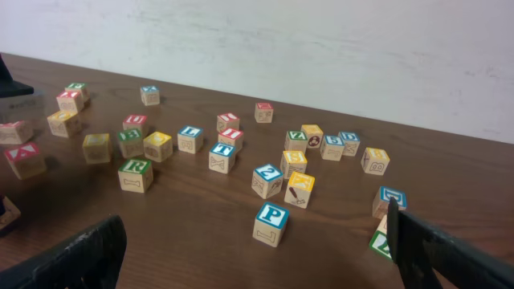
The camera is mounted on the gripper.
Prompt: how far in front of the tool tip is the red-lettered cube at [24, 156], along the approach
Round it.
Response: Approximately 21 centimeters.

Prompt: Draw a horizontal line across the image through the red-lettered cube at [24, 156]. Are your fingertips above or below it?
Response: The fingertips appear below the red-lettered cube at [24, 156] in the image.

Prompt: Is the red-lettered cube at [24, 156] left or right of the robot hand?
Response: Easy: left.

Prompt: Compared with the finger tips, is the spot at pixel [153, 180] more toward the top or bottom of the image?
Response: The spot at pixel [153, 180] is closer to the top edge than the finger tips.

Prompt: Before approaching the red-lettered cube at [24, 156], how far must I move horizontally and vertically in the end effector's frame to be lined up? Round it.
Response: Move 28 centimeters to the left and 8 centimeters down.

